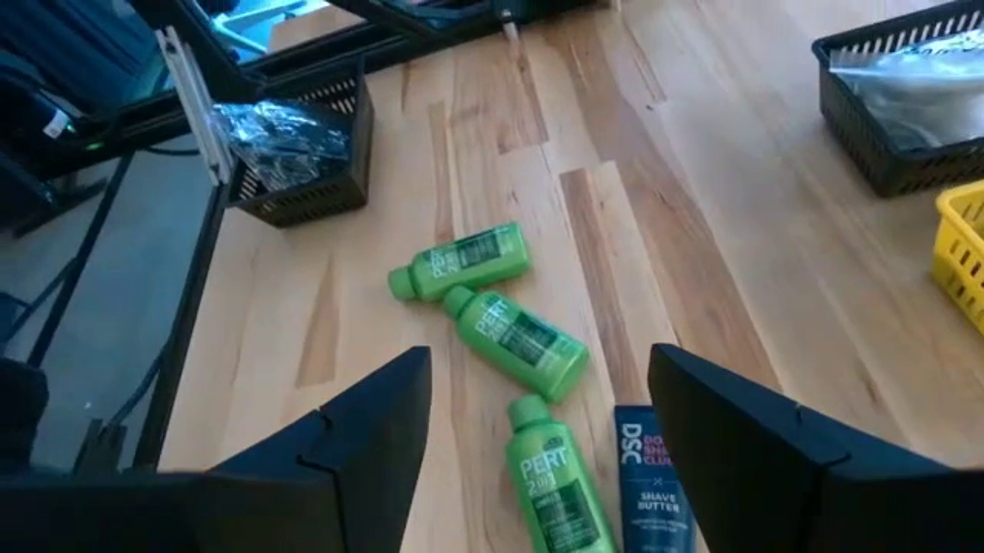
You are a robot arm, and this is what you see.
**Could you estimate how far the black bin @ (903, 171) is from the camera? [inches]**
The depth is 10.9 inches.

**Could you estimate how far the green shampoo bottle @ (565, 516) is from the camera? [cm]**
Close to 23.5 centimeters.

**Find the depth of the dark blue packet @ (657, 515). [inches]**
Roughly 9.1 inches from the viewpoint.

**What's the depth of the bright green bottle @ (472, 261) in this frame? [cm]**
Looks like 33.2 centimeters.

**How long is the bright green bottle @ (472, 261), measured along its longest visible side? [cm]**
About 9.7 centimeters.

